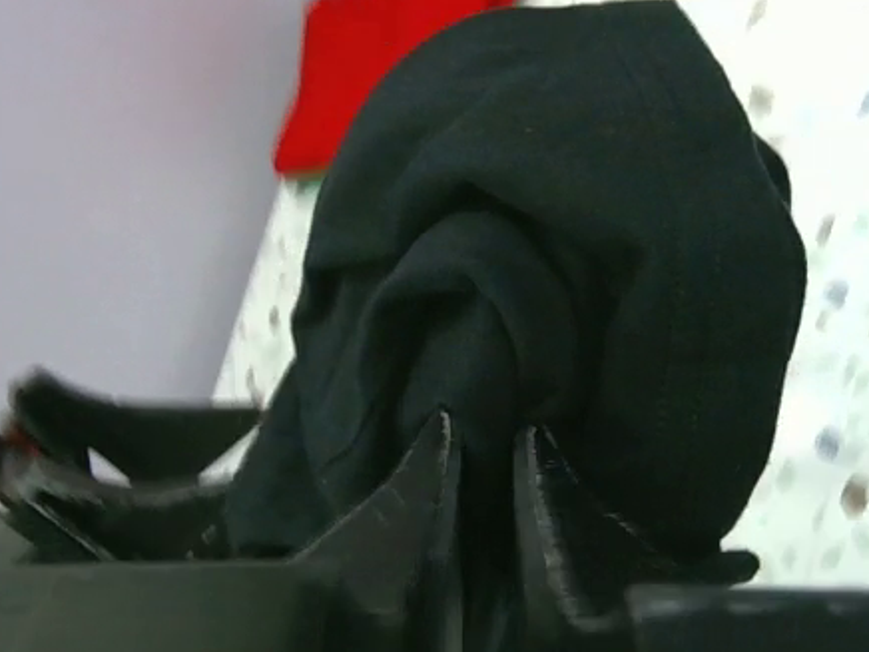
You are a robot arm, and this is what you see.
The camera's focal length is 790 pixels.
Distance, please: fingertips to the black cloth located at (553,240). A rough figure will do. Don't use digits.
four centimetres

